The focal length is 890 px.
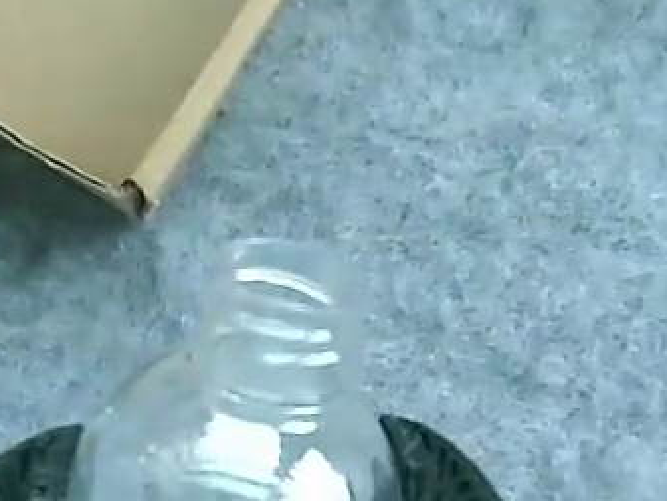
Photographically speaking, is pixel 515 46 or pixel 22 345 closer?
pixel 22 345

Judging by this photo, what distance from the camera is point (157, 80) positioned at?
21.3 centimetres

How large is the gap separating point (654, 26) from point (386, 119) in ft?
0.243

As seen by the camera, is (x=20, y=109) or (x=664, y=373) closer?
(x=20, y=109)

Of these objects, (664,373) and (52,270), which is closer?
(52,270)

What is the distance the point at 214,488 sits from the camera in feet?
0.382

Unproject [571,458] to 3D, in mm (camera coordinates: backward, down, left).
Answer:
(-222, 51, -58)

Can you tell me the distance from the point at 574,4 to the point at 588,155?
39 millimetres

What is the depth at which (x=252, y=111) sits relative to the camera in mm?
217

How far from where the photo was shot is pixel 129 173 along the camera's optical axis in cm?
21.0

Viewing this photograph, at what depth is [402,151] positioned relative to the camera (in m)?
0.223

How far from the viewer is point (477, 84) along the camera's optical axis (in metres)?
0.229

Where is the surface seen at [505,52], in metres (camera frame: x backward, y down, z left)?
(-0.231, -0.050, -0.043)

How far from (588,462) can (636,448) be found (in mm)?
13

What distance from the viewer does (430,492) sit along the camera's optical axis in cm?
10.9

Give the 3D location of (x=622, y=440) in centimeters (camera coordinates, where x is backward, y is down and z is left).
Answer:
(-22.5, 4.7, -7.0)

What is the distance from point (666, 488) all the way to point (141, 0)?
174 millimetres

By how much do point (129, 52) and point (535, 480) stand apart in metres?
0.142

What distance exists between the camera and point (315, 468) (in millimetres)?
118

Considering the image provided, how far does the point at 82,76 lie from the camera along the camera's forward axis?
0.210 metres

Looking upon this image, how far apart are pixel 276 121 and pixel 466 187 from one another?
0.050 meters
